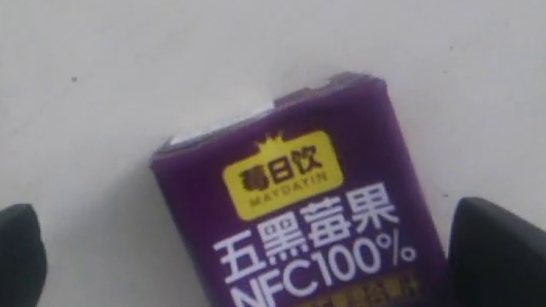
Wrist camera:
Point to the box.
Answer:
(317, 261)
